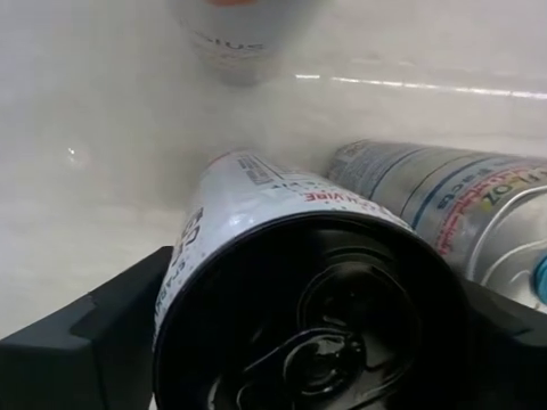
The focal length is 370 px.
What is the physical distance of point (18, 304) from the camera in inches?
8.51

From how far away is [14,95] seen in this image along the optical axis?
0.194 m

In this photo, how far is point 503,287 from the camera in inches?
3.47

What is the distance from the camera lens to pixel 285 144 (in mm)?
213

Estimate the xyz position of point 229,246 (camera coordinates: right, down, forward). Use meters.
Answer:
(-0.008, 0.007, 0.064)

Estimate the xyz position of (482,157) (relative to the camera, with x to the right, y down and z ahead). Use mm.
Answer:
(61, -14, 111)

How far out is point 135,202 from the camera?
21.2cm

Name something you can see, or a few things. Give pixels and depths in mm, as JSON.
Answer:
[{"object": "white can", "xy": [310, 308], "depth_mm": 69}]

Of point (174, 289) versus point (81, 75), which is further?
point (81, 75)

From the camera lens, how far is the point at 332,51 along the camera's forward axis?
0.206 meters

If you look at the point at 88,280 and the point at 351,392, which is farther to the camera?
the point at 88,280

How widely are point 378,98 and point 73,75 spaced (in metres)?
0.170

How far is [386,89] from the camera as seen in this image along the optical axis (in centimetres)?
21.2

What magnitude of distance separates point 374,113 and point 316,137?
3.6 cm

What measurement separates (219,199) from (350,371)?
48 millimetres

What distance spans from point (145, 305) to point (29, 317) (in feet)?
0.640

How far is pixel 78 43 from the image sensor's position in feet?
0.636

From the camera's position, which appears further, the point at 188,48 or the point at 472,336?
the point at 188,48
